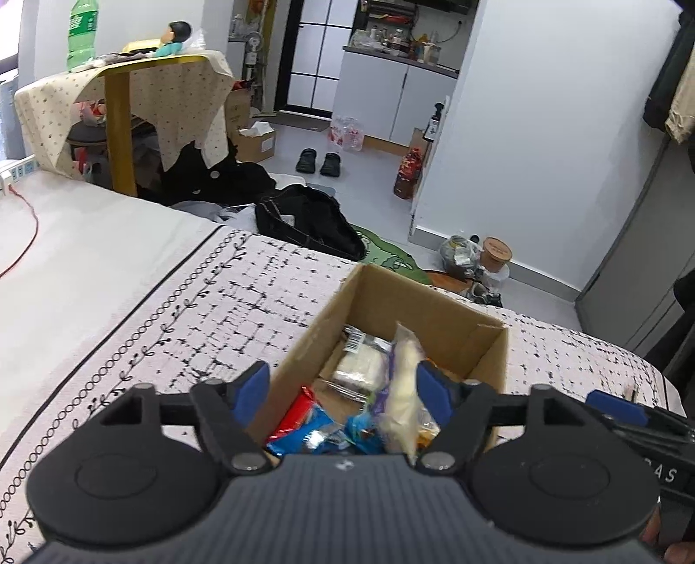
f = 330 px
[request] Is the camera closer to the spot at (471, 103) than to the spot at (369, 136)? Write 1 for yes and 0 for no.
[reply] 1
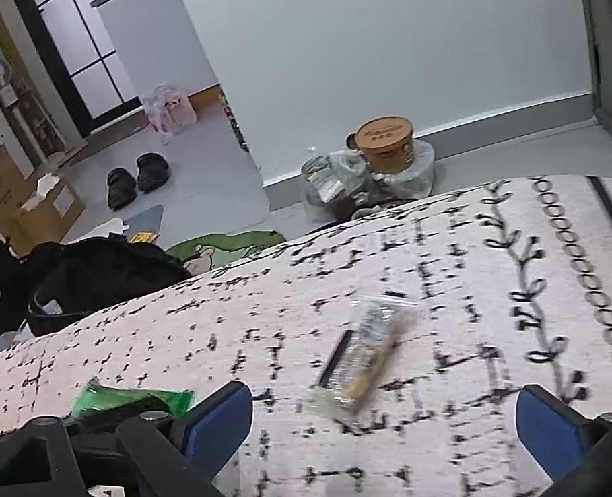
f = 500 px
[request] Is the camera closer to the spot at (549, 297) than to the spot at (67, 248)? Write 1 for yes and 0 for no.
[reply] 1
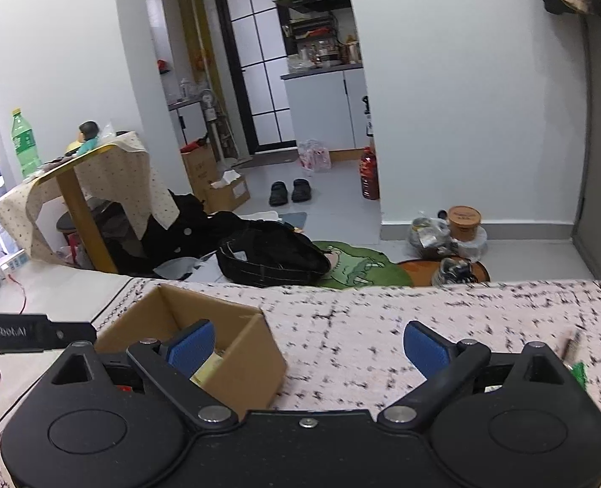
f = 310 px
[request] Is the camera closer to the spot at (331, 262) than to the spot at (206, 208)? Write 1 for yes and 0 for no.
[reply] 1
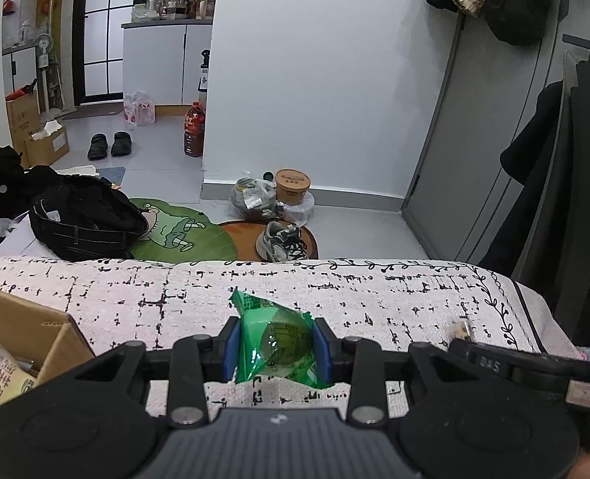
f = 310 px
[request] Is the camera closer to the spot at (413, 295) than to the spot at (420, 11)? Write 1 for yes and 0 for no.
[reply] 1
